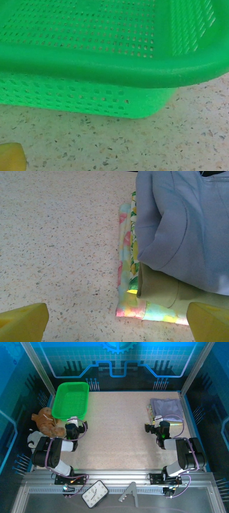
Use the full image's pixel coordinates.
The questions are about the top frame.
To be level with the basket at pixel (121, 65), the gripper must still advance 0.7 inches.
